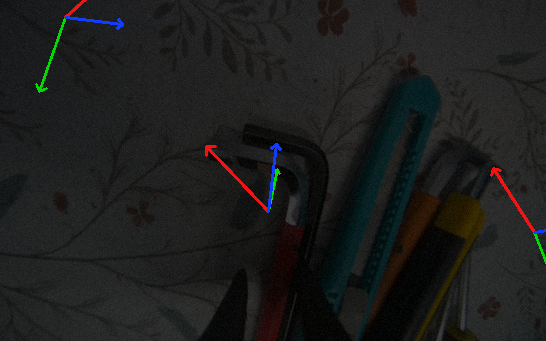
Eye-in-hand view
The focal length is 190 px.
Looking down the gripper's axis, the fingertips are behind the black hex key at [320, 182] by 1.9 centimetres.
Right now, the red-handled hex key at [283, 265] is 0.9 centimetres from the gripper tips.
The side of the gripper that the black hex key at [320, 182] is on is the right.
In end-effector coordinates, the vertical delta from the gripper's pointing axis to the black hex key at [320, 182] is 4.1 centimetres up.
